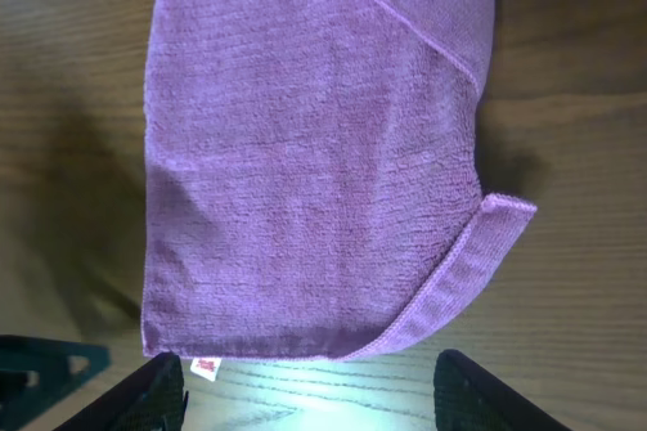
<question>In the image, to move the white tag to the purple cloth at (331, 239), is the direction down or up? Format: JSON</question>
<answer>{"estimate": "up"}</answer>
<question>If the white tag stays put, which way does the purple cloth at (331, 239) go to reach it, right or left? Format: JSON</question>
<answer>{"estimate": "left"}</answer>
